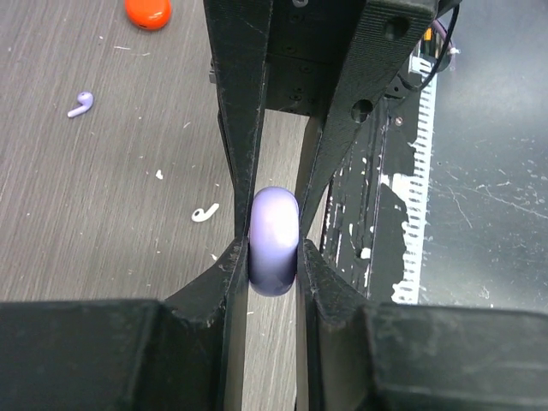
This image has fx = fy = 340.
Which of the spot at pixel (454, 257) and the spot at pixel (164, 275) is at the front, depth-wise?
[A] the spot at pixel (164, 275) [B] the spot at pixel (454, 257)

A

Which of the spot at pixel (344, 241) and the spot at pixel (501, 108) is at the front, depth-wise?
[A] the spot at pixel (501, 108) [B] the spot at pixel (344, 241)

B

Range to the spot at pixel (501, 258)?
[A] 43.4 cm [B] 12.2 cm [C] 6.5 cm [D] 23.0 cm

A

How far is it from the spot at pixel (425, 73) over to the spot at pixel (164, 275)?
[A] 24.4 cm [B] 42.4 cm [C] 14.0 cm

B

